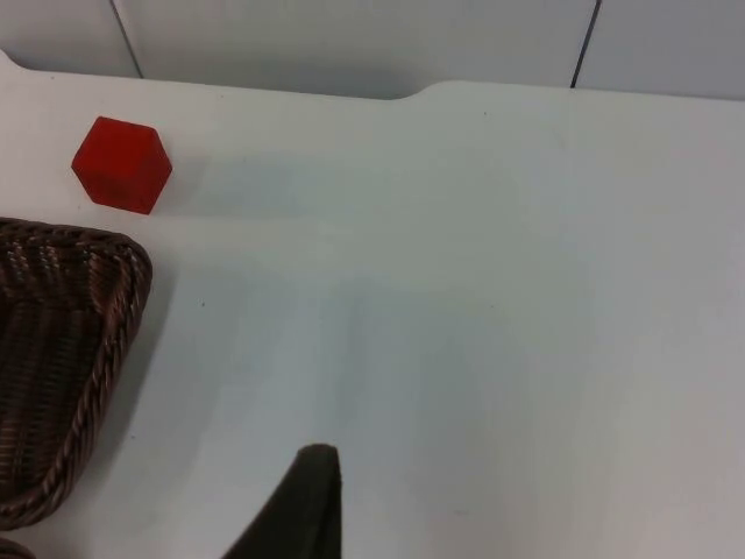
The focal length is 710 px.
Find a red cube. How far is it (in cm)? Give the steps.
Location: (120, 164)
Edges: (76, 154), (169, 176)
Size in pixels = sqrt((169 - 76)^2 + (176 - 154)^2) = 96 px
Actual size: about 7.1 cm
Depth = focal length * actual size / size in pixels = 710 * 7.1 / 96 = 52.5 cm
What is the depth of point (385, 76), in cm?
63.9
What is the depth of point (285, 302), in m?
0.524
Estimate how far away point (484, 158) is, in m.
0.586
